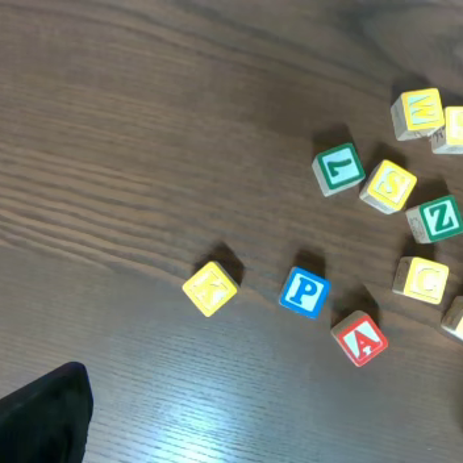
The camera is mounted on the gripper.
Prompt: open gripper how much for the yellow block near (209, 288) in millimeters?
Response: 33

Prompt: need width of the blue block near (307, 287)
(in millimeters)
Response: 31

